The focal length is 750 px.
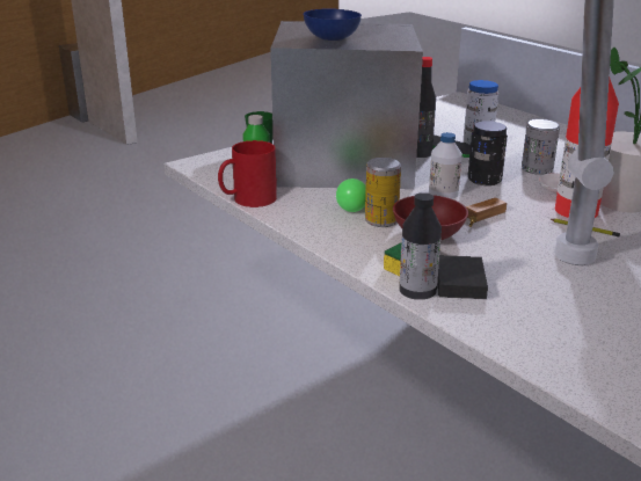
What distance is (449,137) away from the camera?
1.53 metres

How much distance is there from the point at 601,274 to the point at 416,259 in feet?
1.17

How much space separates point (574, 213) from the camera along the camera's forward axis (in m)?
1.30

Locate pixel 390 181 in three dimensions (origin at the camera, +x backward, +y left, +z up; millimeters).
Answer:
(-1408, -131, 111)

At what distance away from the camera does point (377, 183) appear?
141.2cm

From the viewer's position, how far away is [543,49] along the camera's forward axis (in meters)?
2.02

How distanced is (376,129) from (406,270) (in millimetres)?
455

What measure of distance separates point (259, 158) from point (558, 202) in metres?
0.61

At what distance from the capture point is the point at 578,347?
109.6cm

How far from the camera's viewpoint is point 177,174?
5.614 ft

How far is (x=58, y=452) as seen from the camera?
1990mm

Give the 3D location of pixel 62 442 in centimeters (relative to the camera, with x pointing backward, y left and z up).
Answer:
(-202.5, 67.6, -52.8)

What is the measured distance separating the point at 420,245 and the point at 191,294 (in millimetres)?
1640

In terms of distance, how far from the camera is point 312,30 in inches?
61.06

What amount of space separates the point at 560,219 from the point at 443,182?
25.0cm

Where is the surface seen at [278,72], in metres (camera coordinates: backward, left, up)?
(-1.516, 0.082, 0.336)

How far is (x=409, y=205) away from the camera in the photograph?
1460mm
